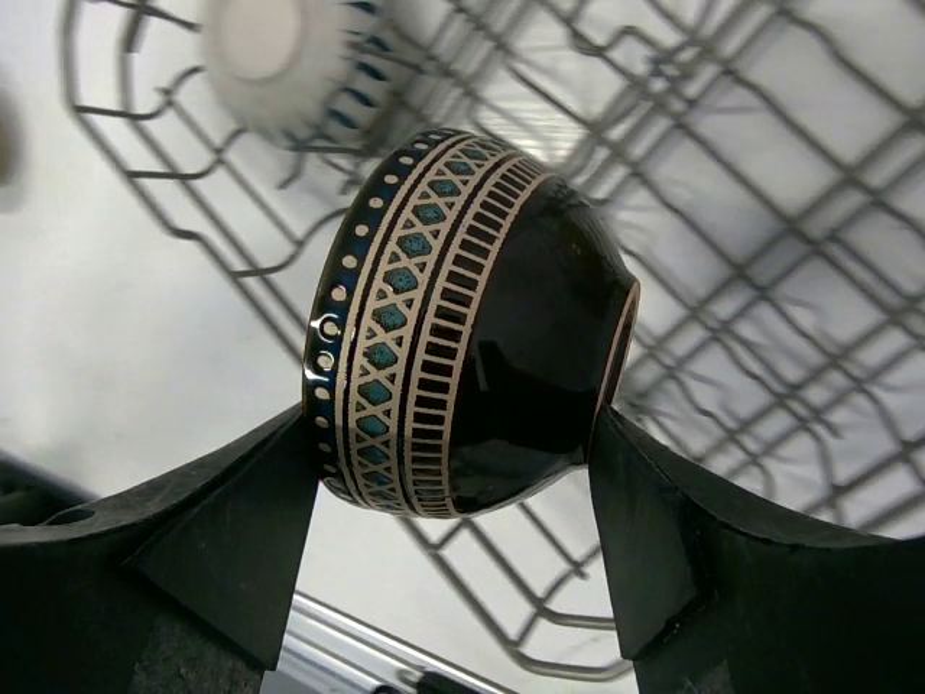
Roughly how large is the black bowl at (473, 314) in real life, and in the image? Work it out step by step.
Real size: about 8.9 cm
Edges: (424, 515), (515, 149)
Size in pixels = sqrt((515 - 424)^2 + (515 - 149)^2) = 377 px
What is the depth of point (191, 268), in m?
0.45
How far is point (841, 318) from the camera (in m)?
0.25
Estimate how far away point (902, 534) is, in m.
0.25
